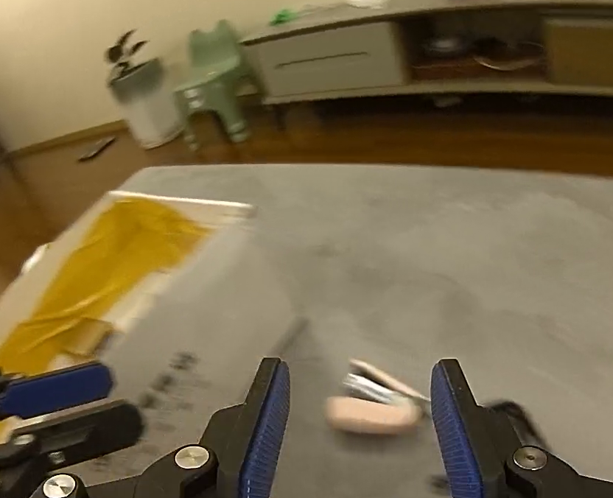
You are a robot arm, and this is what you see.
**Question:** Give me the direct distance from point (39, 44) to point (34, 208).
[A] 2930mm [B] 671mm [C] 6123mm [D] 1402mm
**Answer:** D

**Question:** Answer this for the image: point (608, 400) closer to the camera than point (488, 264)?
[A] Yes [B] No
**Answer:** A

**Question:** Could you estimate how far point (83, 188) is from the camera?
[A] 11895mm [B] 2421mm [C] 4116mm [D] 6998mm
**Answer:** B

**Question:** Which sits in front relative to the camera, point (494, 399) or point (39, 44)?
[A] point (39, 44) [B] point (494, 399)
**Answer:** B

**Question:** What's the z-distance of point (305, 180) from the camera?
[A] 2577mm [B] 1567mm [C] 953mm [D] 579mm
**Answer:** D

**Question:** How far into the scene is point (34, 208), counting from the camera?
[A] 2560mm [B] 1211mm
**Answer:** A

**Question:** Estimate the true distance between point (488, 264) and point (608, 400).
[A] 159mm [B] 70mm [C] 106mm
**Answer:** A

